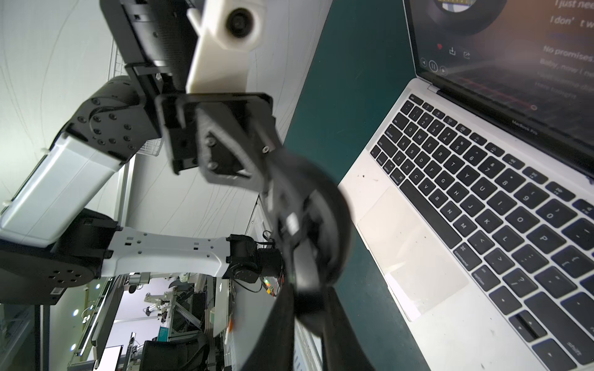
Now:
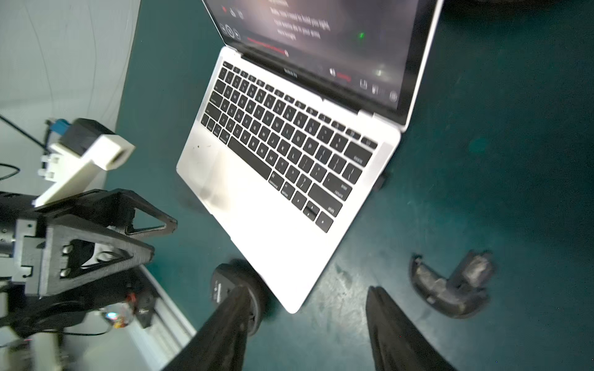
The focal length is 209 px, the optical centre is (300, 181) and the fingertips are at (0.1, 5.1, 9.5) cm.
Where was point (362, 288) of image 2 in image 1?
out of view
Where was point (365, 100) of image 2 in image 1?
out of view
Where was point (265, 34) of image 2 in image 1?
[505, 80]
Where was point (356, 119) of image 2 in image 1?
out of view
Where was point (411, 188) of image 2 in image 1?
out of view
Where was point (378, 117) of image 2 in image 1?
out of view
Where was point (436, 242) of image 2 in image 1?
out of view
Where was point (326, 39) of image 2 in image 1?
out of view
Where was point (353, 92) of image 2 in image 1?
out of view
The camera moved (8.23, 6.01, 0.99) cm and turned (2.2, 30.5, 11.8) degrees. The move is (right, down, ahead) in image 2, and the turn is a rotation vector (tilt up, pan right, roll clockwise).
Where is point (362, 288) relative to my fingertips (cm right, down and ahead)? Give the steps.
Match in image 1: out of view, so can't triangulate
Depth ≈ 20.5 cm
Right of the camera ≈ 6.0 cm
Down from the camera ≈ 9.8 cm
Offset = (right, down, depth) − fingertips = (6.0, 9.8, 20.5) − (0.1, 5.1, 9.5) = (5.9, 4.7, 11.0) cm
Between the fingers? no
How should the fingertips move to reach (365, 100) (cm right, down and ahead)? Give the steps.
Match in image 1: out of view, so can't triangulate
Depth ≈ 20.0 cm
Right of the camera ≈ 6.2 cm
Down from the camera ≈ -7.2 cm
Offset = (right, down, depth) − fingertips = (6.2, -7.2, 20.0) − (0.1, 5.1, 9.5) = (6.1, -12.3, 10.5) cm
Between the fingers? no
